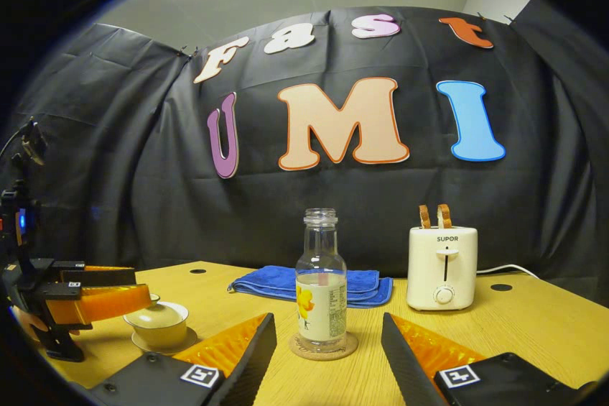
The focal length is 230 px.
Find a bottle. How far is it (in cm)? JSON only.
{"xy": [322, 265], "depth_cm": 25.0}
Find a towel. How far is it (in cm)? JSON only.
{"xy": [267, 282], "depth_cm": 51.9}
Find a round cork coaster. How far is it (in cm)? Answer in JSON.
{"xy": [299, 350], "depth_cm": 25.6}
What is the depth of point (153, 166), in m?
0.829
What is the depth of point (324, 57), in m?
0.612
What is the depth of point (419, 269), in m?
0.365
